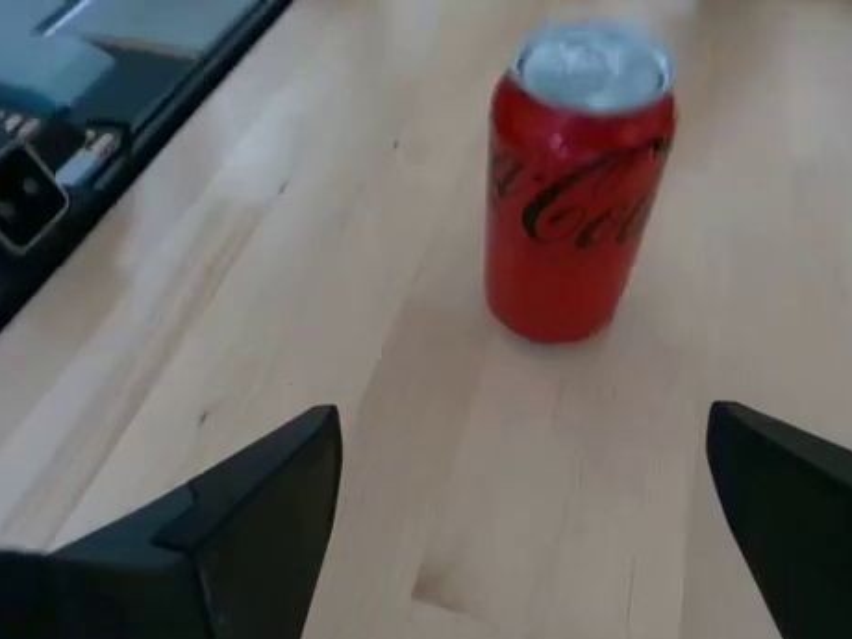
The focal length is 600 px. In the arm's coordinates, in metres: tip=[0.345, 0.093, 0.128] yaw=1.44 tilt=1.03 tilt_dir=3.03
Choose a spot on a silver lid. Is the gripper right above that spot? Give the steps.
Silver lid: pixel (591, 67)
Where the gripper would land: (511, 608)
Gap right in the picture: about 0.029 m
Gap up in the picture: about 0.134 m
Picture right, in the arm's axes = (cos(yaw), sin(yaw)) = (cos(1.44), sin(1.44)) = (0.130, 0.991)
Picture up, in the arm's axes = (-sin(yaw), cos(yaw)) = (-0.991, 0.130)
Move = gap right * picture right + gap up * picture up = 0.029 * (0.130, 0.991) + 0.134 * (-0.991, 0.130) = (-0.129, 0.046) m
New position = tip + move = (0.345, 0.093) + (-0.129, 0.046) = (0.216, 0.139) m
Distance to move = sqrt((-0.129)^2 + 0.046^2) = 0.137 m
Lined up (within 0.02 m)? 0.137 >= 0.02, so no
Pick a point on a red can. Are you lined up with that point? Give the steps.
Red can: pixel (584, 108)
Where the gripper would land: (511, 608)
Gap right in the picture: about 0.025 m
Gap up in the picture: about 0.116 m
Picture right, in the arm's axes = (cos(yaw), sin(yaw)) = (cos(1.44), sin(1.44)) = (0.130, 0.991)
Picture up, in the arm's axes = (-sin(yaw), cos(yaw)) = (-0.991, 0.130)
Move = gap right * picture right + gap up * picture up = 0.025 * (0.130, 0.991) + 0.116 * (-0.991, 0.130) = (-0.112, 0.040) m
New position = tip + move = (0.345, 0.093) + (-0.112, 0.040) = (0.233, 0.133) m
Distance to move = sqrt((-0.112)^2 + 0.040^2) = 0.119 m
Lined up (within 0.02 m)? 0.119 >= 0.02, so no
